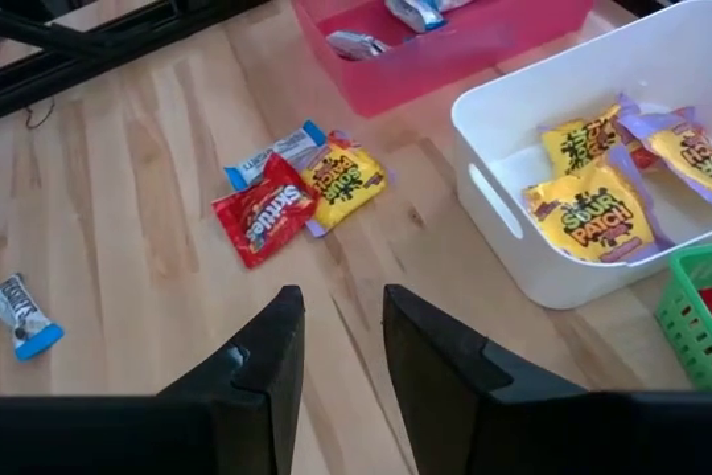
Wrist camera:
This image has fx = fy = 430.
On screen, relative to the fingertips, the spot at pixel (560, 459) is lower.
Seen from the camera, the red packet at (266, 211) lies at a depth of 34.1 cm.
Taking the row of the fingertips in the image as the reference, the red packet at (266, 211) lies above it.
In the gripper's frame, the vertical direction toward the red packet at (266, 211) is down.
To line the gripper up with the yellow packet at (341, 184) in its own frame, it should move 1.3 cm right and 2.6 cm down.
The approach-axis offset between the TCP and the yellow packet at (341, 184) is 23.8 cm.
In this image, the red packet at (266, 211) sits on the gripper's left.
